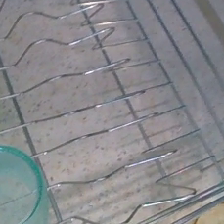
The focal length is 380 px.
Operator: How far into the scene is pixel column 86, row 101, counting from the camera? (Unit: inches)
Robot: Around 15.9 inches.
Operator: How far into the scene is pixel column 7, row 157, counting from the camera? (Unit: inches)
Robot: Around 8.9 inches.
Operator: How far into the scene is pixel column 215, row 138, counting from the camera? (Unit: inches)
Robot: Around 17.3 inches.
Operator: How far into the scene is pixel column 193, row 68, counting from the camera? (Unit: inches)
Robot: Around 18.7 inches.
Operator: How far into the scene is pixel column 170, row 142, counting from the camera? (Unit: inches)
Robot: Around 16.4 inches.
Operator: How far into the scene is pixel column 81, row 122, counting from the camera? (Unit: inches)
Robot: Around 15.4 inches.
